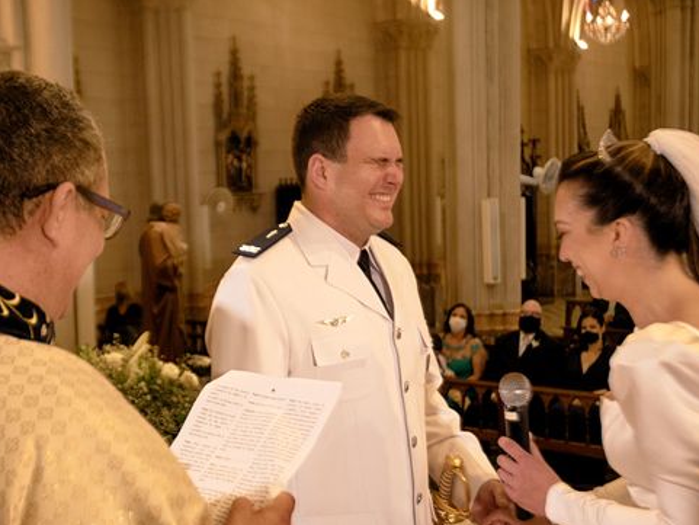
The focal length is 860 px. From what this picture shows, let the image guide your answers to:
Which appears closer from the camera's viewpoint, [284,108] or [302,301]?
[302,301]

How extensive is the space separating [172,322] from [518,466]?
893 cm

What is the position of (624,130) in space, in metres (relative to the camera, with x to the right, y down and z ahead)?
(7.75, -3.73, 24.38)

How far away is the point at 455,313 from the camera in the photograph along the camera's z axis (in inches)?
299

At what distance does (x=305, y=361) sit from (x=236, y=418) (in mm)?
842

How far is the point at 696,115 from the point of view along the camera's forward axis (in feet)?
45.3

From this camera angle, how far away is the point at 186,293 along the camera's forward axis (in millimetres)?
13274

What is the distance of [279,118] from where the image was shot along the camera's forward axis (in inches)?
589

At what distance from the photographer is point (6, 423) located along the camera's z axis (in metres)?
1.10

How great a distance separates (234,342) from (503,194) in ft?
24.2

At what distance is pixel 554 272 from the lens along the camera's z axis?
20.0 meters

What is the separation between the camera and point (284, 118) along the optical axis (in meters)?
15.1

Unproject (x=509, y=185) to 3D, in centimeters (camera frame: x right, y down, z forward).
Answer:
(174, -84, 942)

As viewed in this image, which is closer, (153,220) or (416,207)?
(153,220)

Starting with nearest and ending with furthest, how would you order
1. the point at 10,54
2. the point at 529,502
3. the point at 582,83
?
the point at 529,502, the point at 10,54, the point at 582,83

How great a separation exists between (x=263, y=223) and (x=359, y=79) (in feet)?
12.3

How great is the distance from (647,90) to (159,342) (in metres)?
19.1

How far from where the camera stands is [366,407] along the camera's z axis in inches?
97.0

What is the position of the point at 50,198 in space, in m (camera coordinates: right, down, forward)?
(-0.44, -0.09, 1.27)

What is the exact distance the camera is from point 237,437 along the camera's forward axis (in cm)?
158

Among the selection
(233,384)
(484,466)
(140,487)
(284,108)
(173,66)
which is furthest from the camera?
(284,108)

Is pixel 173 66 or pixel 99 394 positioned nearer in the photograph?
pixel 99 394

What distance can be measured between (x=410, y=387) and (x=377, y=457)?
0.77 ft
